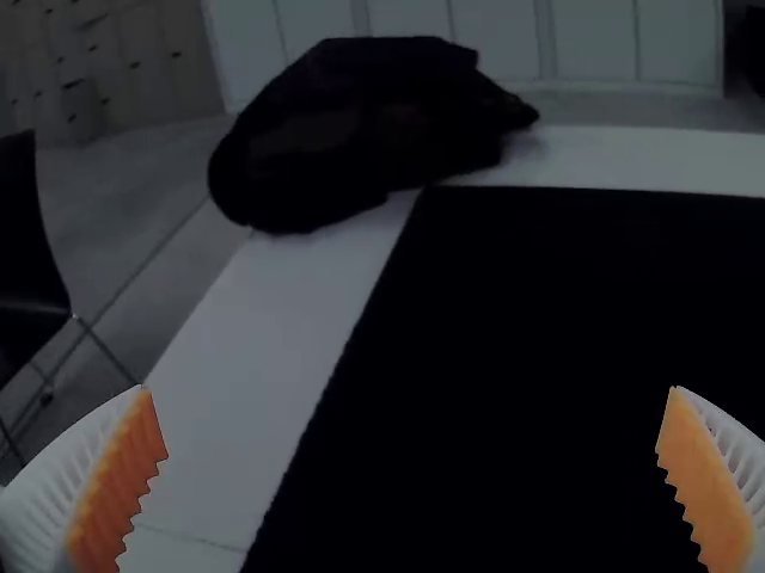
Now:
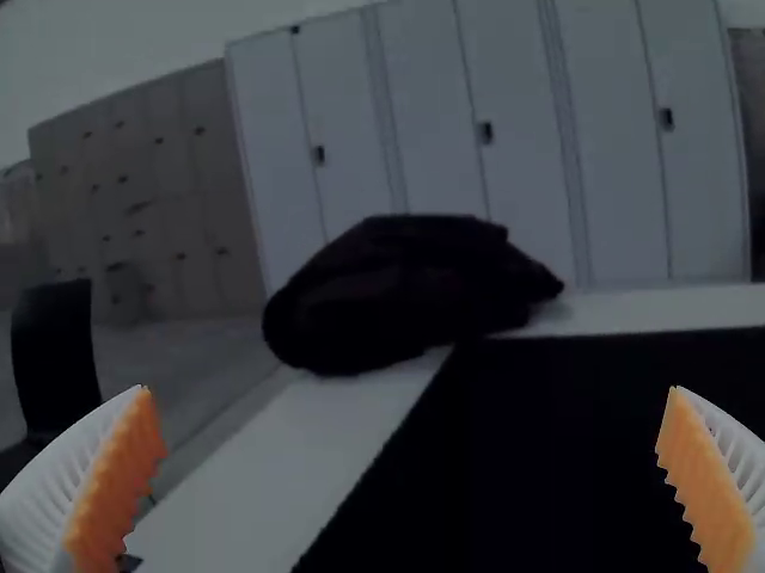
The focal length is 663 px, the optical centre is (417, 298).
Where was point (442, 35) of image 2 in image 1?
out of view
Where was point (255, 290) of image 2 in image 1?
[210, 91]
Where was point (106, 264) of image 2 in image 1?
[62, 84]
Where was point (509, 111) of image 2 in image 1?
out of view
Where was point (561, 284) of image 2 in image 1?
[535, 114]
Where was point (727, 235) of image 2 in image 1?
[699, 46]
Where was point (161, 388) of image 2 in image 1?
[118, 204]
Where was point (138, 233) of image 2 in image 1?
[91, 49]
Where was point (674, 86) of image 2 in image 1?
out of view
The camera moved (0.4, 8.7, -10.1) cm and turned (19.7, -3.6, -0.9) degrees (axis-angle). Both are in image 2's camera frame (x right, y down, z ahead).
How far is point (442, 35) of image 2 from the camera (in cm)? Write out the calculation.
Same point in image 1: out of view, so can't triangulate
Estimated depth ≈ 329.3 cm
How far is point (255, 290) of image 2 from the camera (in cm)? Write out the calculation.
Same point in image 1: (210, 91)
Lens distortion: too large to triangulate
Estimated depth ≈ 418.9 cm
